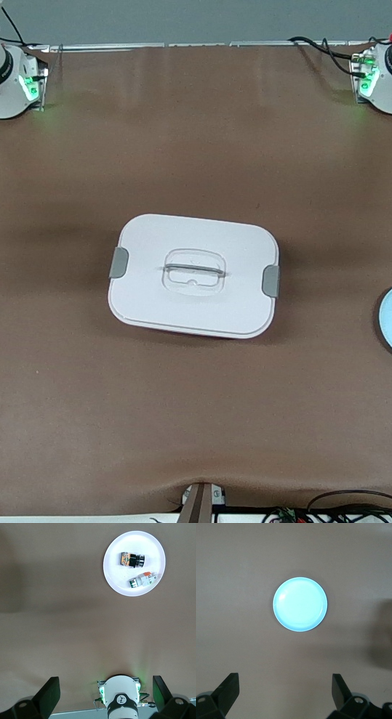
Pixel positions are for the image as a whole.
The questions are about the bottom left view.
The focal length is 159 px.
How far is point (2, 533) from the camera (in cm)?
41.5
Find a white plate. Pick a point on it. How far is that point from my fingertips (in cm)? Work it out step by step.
Where the fingertips would meet: at (106, 679), depth ≈ 16.4 cm
White plate: at (120, 577), depth ≈ 48.7 cm
Ahead = object depth − fingertip depth = 48.7 − 16.4 = 32.3 cm
Right of the fingertips ≈ 2.4 cm
Down from the fingertips ≈ -19.7 cm
Total distance = √(ahead² + right² + down²) = √(32.3² + 2.4² + (-19.7)²) = 37.9 cm
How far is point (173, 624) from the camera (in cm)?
58.8
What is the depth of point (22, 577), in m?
0.47
